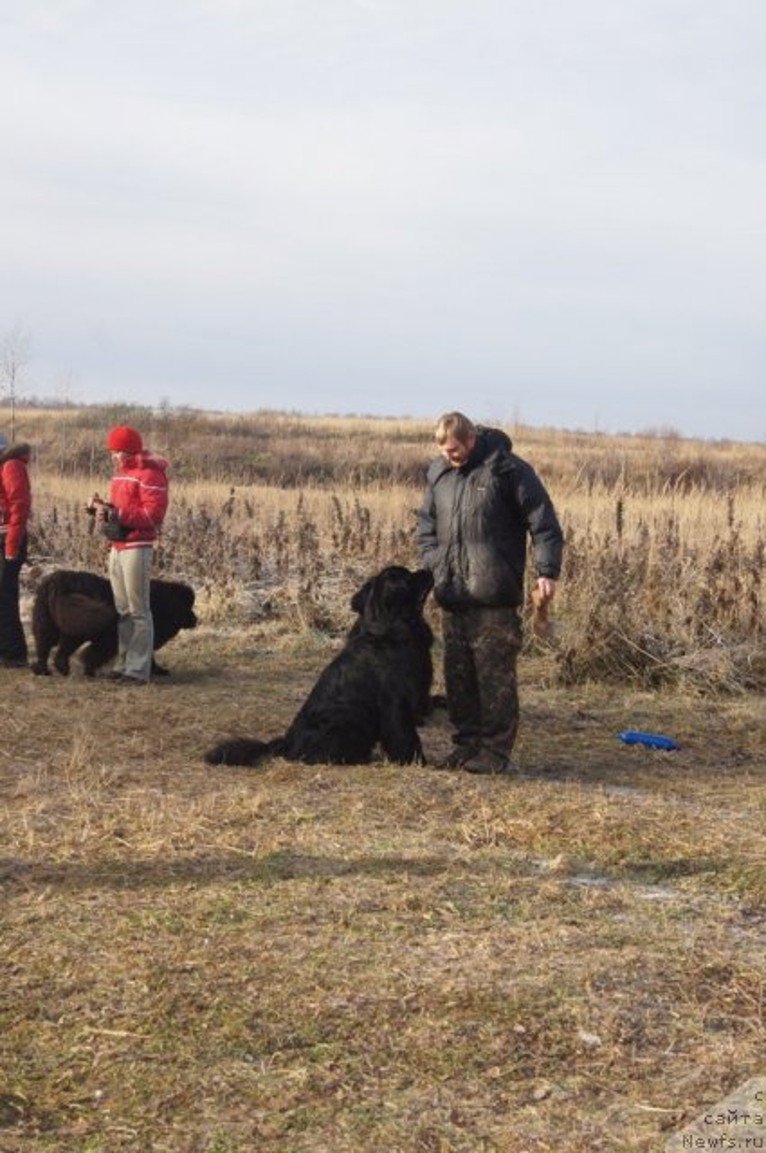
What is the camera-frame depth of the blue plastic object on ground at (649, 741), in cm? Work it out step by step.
Opposite edges: (618, 736), (680, 746)
Real size across the view ≈ 38.7 cm
Size in pixels = sqrt((680 - 618)^2 + (746 - 736)^2) = 63 px
Focal length ≈ 1410 px
Distance from the camera = focal length * real size / size in pixels = 1410 * 38.7 / 63 = 866.1 cm
